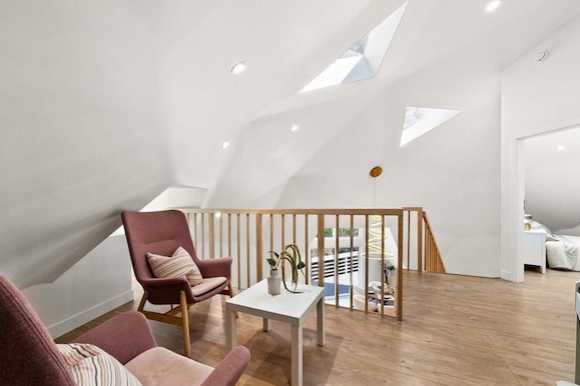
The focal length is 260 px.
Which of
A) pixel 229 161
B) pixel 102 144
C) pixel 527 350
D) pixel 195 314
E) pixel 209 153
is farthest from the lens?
pixel 229 161

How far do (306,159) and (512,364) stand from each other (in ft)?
13.4

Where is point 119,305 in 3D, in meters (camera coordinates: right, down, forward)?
(-1.75, 1.16, 2.54)

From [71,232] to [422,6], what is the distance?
3455mm

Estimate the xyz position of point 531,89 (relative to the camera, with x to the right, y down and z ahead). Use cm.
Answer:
(281, -121, 318)

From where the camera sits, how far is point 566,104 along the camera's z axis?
9.23ft

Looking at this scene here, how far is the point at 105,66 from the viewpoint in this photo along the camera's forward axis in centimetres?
127

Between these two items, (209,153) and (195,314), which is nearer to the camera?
(195,314)

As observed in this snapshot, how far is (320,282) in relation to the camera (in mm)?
2593

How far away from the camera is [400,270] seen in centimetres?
238

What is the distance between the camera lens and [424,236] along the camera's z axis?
13.6 feet

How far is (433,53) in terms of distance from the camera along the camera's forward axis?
3.12m

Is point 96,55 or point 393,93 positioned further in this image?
point 393,93

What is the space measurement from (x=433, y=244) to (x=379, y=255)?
1.47 metres

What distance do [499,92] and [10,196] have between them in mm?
5228

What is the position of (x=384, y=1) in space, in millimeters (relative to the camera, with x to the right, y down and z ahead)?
(767, -1580, 2196)

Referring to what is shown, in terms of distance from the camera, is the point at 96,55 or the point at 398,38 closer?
the point at 96,55

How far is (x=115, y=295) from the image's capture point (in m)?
2.52

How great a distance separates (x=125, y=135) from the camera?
1647 millimetres

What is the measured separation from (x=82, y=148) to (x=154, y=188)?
0.99m

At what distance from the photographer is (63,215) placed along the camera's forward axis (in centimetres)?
165

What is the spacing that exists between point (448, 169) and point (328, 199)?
233 centimetres

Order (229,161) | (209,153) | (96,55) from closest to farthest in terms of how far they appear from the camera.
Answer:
(96,55) → (209,153) → (229,161)
